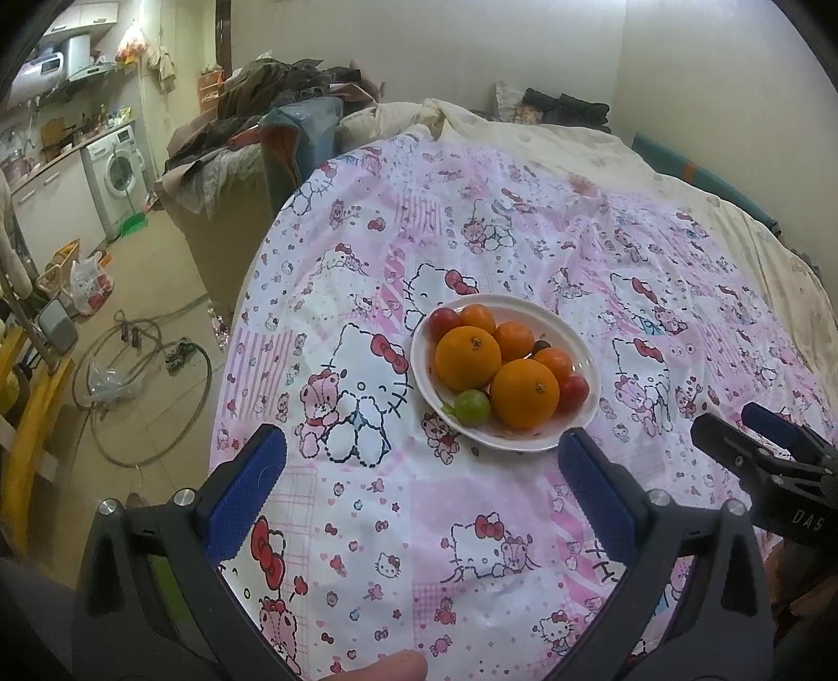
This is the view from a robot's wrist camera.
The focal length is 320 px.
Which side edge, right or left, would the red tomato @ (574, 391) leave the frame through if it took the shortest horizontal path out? Right.
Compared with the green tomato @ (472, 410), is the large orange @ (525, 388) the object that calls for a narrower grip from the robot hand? No.
